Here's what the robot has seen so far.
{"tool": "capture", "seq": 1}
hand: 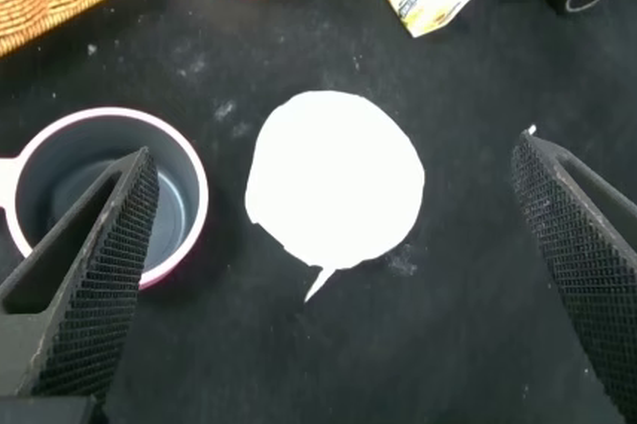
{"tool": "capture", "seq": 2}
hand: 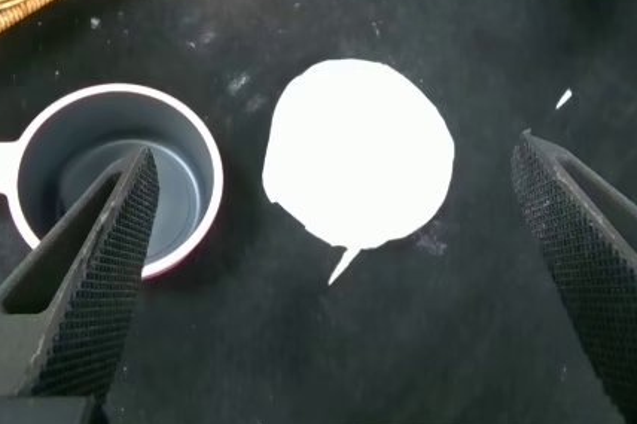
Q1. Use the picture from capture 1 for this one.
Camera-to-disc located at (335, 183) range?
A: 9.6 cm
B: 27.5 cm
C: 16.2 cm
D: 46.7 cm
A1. B

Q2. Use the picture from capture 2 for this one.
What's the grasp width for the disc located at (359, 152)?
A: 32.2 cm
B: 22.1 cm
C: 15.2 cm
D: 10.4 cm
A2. D

